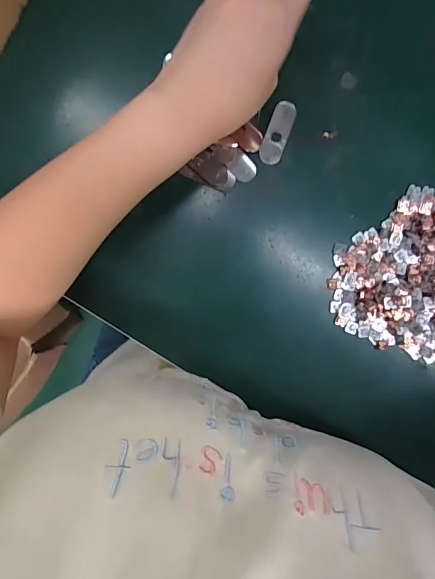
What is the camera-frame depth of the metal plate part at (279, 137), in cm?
31.9
